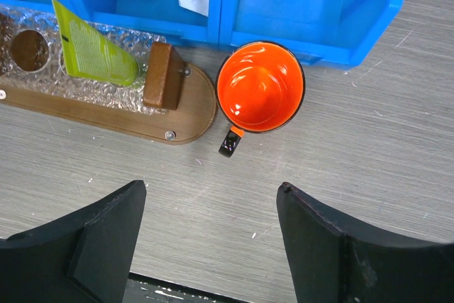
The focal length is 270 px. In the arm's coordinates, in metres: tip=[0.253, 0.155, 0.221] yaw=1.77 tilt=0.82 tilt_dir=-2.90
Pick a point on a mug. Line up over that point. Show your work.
Mug: pixel (261, 79)
Where the gripper would land: (219, 159)
Offset right in the image ≈ 0.047 m
Offset up in the image ≈ 0.092 m
Image right, in the arm's axes = (cos(yaw), sin(yaw)) = (cos(1.77), sin(1.77)) = (-0.198, 0.980)
Image up, in the arm's axes = (-sin(yaw), cos(yaw)) = (-0.980, -0.198)
Move = offset right × image right + offset up × image up = 0.047 × (-0.198, 0.980) + 0.092 × (-0.980, -0.198) = (-0.099, 0.028) m
Target = tip + move = (0.253, 0.155) + (-0.099, 0.028) = (0.154, 0.183) m
Distance to move = √((-0.099)² + 0.028²) = 0.103 m
Lined up before moving (within 0.02 m)? 0.103 ≥ 0.02, so no
